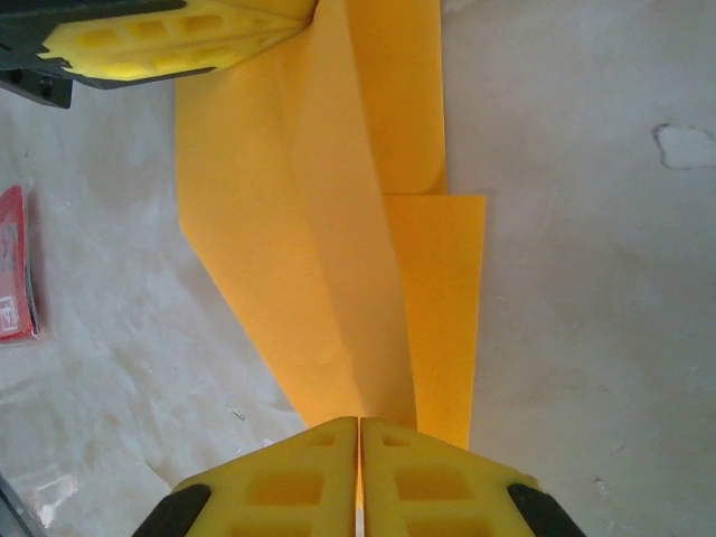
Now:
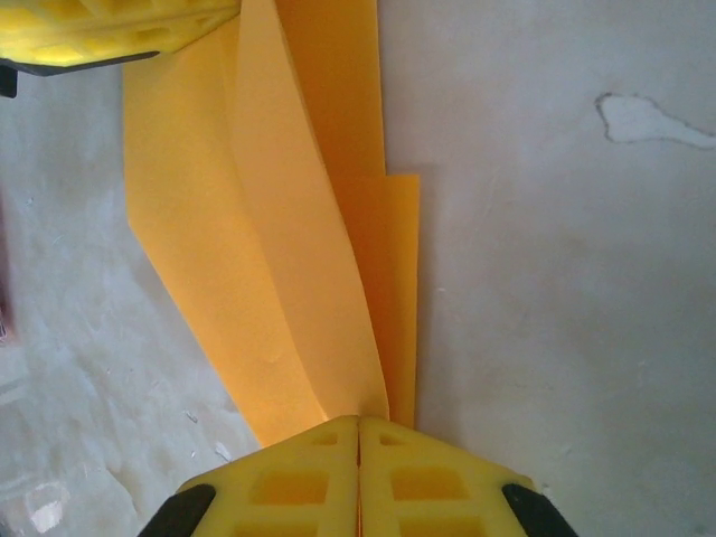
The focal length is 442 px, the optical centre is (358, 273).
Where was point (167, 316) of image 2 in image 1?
[215, 317]
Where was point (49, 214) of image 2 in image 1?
[90, 216]
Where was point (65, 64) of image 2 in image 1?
[128, 78]
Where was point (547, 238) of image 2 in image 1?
[604, 254]
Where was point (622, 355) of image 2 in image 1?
[674, 361]
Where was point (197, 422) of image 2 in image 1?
[244, 419]
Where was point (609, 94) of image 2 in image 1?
[666, 125]
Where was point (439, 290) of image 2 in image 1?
[496, 298]
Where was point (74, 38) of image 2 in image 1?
[149, 57]
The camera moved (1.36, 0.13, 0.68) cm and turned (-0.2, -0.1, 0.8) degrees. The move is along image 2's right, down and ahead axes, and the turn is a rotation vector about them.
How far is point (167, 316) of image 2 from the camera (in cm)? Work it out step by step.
In image 1: (215, 317)
Lens distortion: small
With the camera's turn undone = (215, 317) rotated by (0.2, 0.1, -0.8) degrees = (217, 317)
Shift in x = 217 − 167 = 50 px
Pixels from centre = 217 − 358 = -141 px
Depth = (focal length × move right − pixels from centre × move ahead) / shift = (442 × 1.36 − (-141) × 0.68) / 50 = (601.12 − (-95.88)) / 50 = 697 / 50 = 13.9 cm
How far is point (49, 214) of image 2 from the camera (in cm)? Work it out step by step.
In image 1: (90, 216)
Lens distortion: small
With the camera's turn undone = (90, 216) rotated by (0.2, 0.1, -0.8) degrees = (90, 218)
Shift in x = 90 − 49 = 41 px
Pixels from centre = 90 − 358 = -268 px
Depth = (focal length × move right − pixels from centre × move ahead) / shift = (442 × 1.36 − (-268) × 0.68) / 41 = (601.12 − (-182.24)) / 41 = 783.36 / 41 = 19.1 cm
